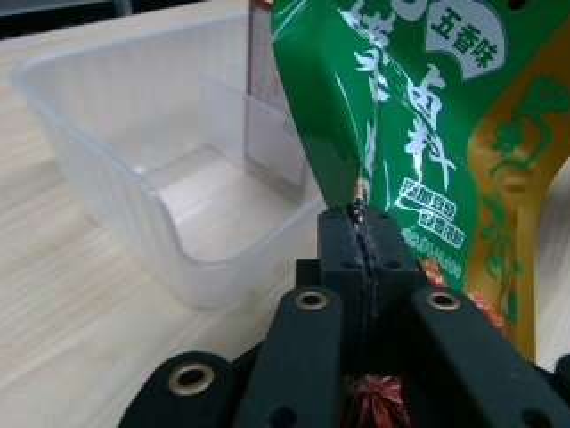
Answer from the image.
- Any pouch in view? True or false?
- True.
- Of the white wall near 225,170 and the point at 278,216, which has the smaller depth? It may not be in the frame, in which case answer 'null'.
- null
